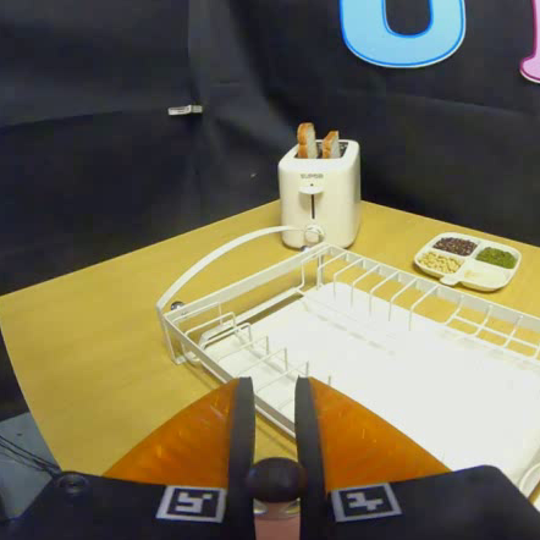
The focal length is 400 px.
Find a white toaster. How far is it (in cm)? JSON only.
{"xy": [319, 192], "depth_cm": 59.6}
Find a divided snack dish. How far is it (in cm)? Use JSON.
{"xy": [468, 260], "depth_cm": 57.1}
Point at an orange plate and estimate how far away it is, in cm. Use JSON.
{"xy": [171, 458], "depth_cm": 8.3}
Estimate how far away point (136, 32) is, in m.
0.87
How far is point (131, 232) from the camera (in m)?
1.02
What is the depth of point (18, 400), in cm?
88.7
